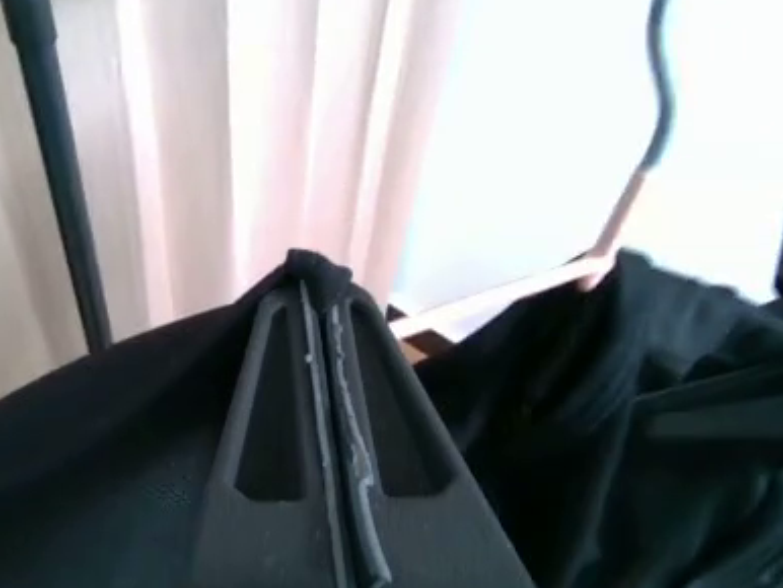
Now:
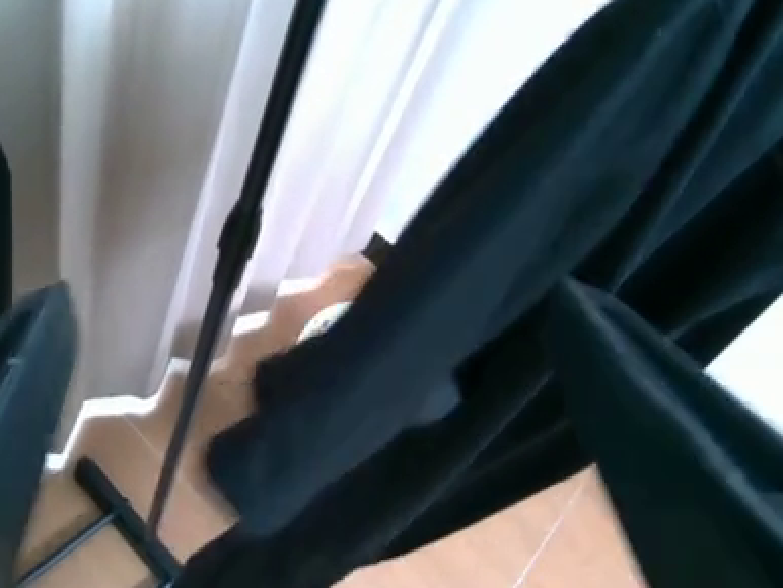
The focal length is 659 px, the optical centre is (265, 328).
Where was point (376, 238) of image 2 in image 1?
[391, 311]
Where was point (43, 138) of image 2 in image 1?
out of view
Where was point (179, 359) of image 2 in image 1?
hidden
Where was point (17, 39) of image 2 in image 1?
out of view
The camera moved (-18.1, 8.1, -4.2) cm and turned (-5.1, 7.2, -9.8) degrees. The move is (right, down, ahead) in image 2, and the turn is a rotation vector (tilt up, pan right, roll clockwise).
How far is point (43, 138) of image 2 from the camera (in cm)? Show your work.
Match in image 1: out of view, so can't triangulate
Depth: about 65.0 cm
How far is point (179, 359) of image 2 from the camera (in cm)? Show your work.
Match in image 1: hidden, so can't triangulate
Depth: about 124.6 cm
